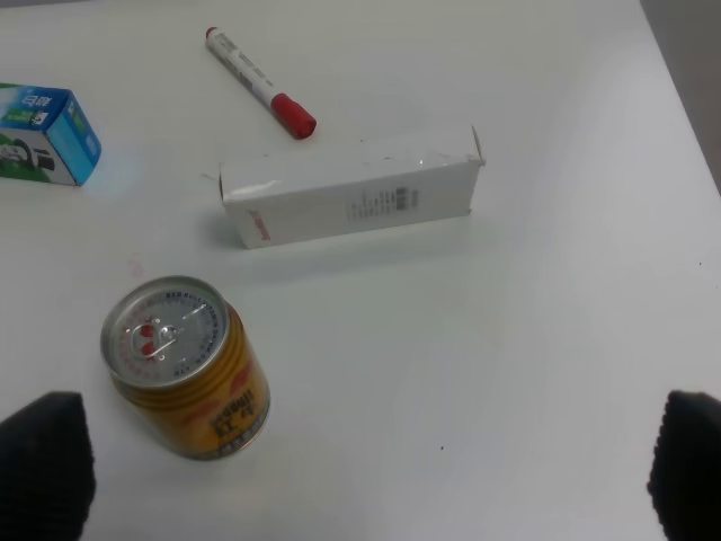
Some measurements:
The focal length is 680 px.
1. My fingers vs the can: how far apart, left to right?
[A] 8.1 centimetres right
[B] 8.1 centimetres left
B
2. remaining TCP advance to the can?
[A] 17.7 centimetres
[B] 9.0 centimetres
A
